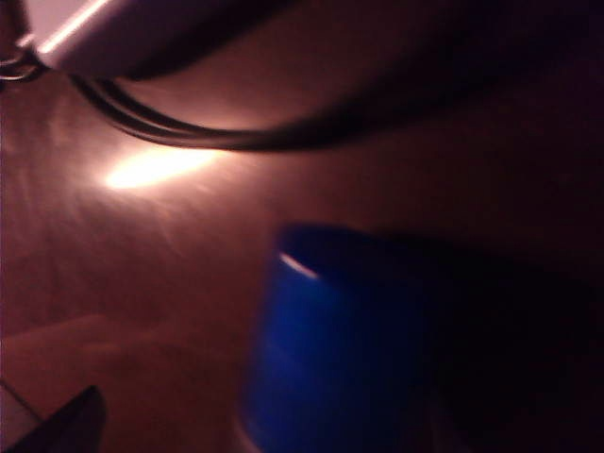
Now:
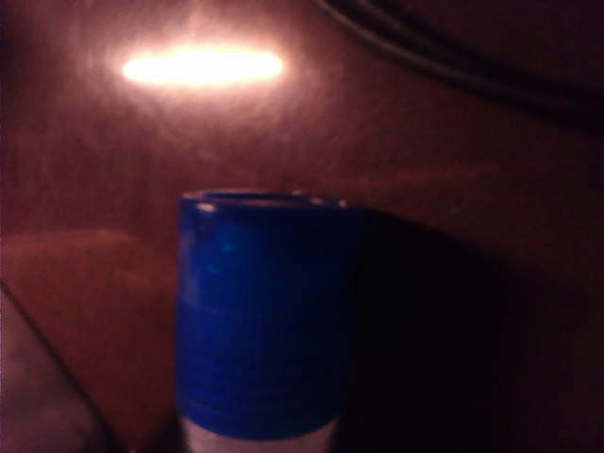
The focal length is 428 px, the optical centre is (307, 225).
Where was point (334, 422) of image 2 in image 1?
moved
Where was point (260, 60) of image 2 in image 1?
[110, 169]
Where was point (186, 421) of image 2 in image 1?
on the gripper
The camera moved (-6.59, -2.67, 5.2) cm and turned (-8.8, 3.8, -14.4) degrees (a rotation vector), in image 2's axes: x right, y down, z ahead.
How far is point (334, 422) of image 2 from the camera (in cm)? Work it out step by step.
Match in image 1: it moved, so can't triangulate
Depth ~ 8.3 cm
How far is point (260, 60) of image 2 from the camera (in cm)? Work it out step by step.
Match in image 1: (110, 169)
Lens distortion: small
With the camera's turn undone = (110, 169) rotated by (8.8, -3.8, 14.4) degrees = (96, 42)
Shift in x = 96 - 260 = -164 px
Pixels from centre = 96 - 307 = -211 px
Depth = (focal length * move right - pixels from centre * move ahead) / shift = (428 * (-6.59) - (-211) * 5.2) / (-164) = (-2820.52 - (-1097.2)) / (-164) = -1723.32 / (-164) = 10.5 cm
